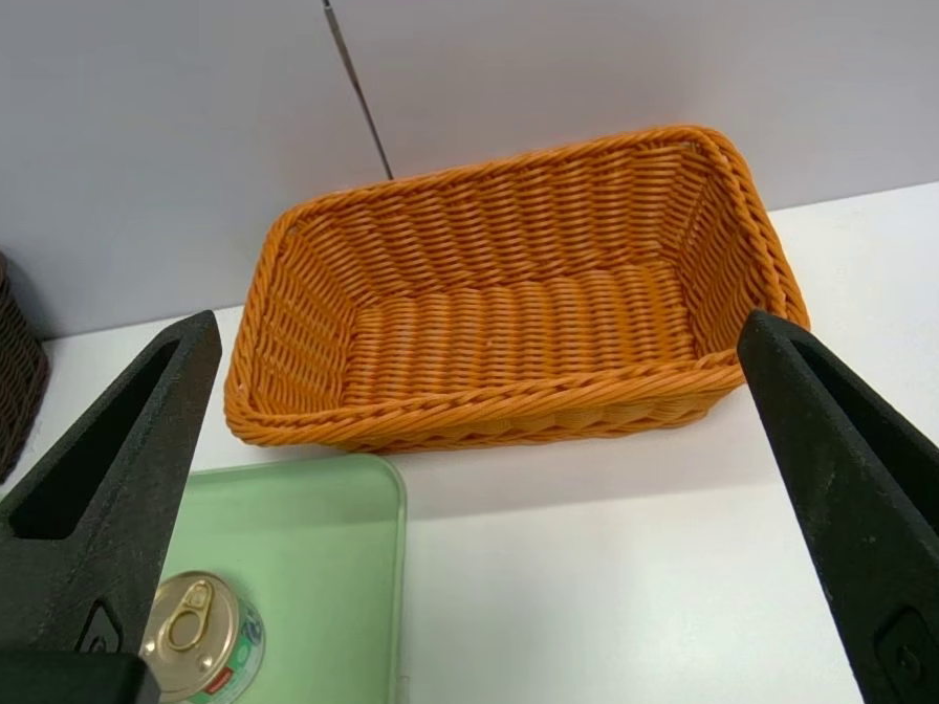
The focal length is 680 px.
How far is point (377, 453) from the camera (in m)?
0.432
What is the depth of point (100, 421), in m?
0.094
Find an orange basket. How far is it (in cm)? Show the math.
Location: (503, 301)
Edge pixels: (482, 165), (529, 443)
Apparent size = sqrt((529 - 482)^2 + (443 - 165)^2) = 282 px
True size ≈ 18.2 cm
Distance from the camera = focal length * true size / apparent size = 680 * 18.2 / 282 = 43.9 cm
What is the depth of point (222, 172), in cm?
46.5
